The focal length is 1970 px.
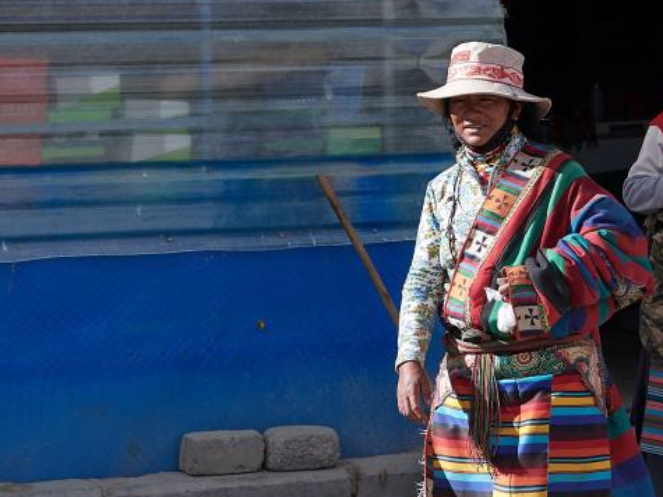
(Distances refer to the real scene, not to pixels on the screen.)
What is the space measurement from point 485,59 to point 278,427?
2.78 meters

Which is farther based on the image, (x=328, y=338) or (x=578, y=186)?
(x=328, y=338)

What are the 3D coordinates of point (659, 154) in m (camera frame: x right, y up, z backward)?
(1.13, 0.33, -6.79)

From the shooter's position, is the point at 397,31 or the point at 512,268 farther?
the point at 397,31

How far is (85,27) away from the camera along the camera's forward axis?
7.52 m

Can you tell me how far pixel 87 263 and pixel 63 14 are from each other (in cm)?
94

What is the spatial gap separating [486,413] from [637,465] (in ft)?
1.56

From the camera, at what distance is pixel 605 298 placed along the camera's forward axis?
529 centimetres

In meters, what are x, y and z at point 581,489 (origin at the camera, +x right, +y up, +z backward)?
(0.67, -0.65, -5.29)

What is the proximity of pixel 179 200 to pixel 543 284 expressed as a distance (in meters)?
2.75

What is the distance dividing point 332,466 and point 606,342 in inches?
166

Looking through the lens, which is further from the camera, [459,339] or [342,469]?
[342,469]

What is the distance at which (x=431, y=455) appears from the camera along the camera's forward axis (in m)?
5.49

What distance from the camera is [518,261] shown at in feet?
17.4

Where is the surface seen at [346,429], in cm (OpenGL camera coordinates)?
(6, -72, -788)

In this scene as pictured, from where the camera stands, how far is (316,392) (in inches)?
308

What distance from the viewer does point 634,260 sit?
5284 millimetres

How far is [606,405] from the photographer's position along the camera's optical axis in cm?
539

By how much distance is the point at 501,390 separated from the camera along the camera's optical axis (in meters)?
5.33

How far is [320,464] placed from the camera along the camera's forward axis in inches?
302

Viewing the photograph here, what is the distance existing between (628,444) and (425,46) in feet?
9.34
